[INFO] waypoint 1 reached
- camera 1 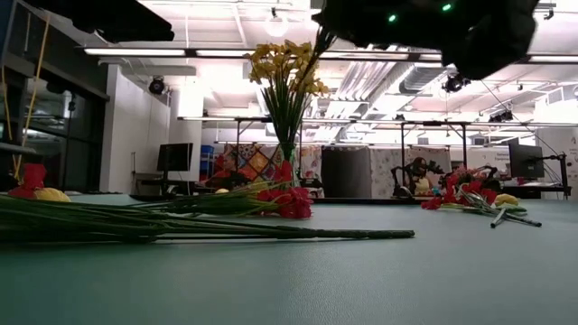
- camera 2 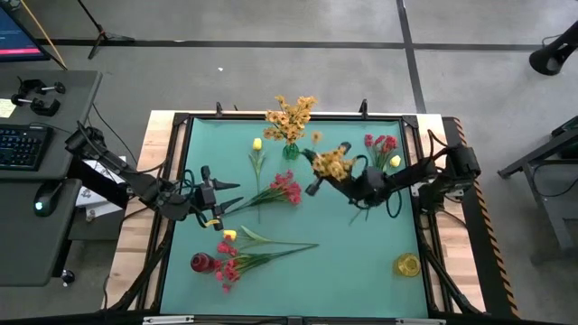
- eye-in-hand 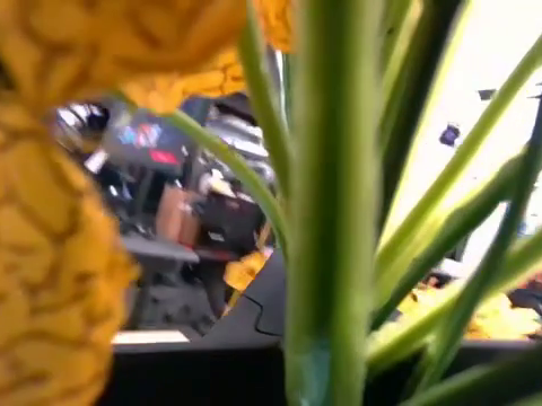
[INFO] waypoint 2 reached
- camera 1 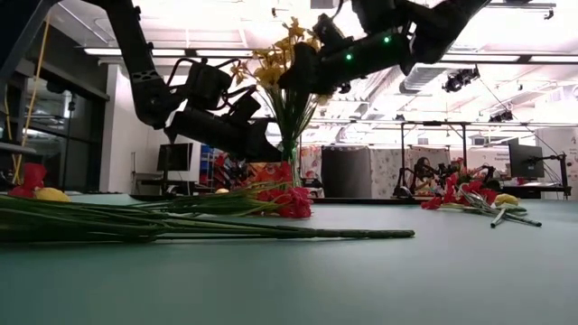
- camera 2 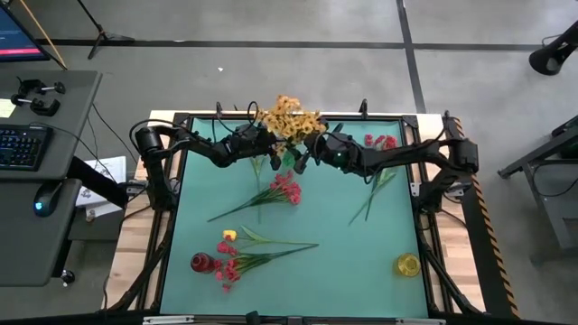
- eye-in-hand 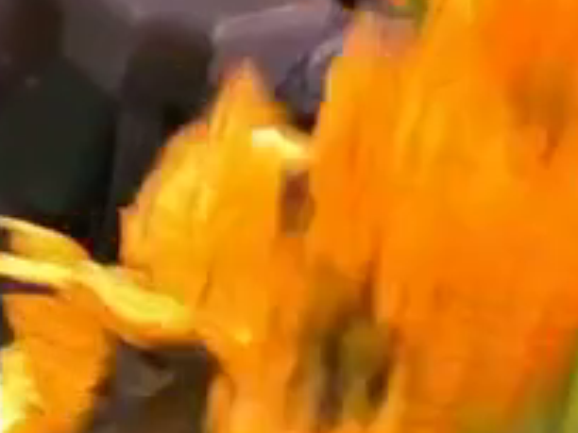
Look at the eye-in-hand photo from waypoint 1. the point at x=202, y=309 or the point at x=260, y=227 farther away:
the point at x=202, y=309
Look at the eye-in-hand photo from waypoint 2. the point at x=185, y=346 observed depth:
0.10 meters
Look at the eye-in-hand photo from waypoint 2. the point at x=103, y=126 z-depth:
0.19 meters
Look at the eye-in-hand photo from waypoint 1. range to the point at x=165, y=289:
3.38 meters
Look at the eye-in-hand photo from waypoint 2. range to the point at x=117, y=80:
0.19 meters
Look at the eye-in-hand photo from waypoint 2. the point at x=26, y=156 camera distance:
0.20 meters
